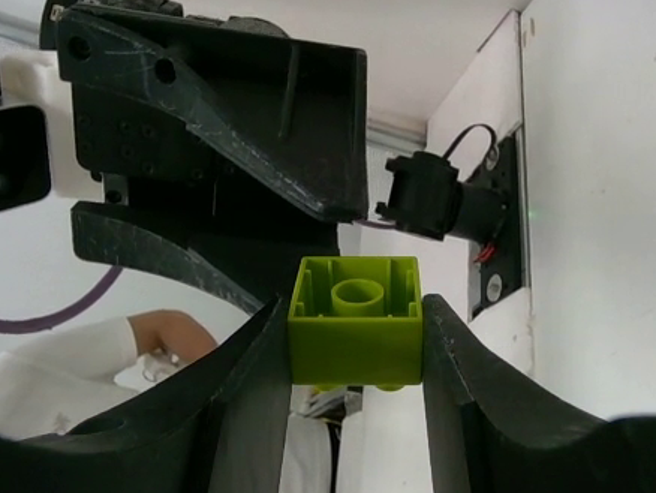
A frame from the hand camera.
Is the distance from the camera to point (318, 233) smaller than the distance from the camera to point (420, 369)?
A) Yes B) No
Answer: B
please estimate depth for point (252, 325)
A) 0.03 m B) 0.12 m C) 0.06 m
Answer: B
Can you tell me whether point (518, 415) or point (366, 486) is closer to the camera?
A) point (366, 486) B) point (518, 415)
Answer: B
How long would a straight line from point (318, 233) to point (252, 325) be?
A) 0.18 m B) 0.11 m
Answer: B
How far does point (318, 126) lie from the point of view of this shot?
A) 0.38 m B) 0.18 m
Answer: B
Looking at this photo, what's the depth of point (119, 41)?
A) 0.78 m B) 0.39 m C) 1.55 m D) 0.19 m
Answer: D
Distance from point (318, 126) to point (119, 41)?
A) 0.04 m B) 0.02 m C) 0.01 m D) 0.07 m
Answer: D
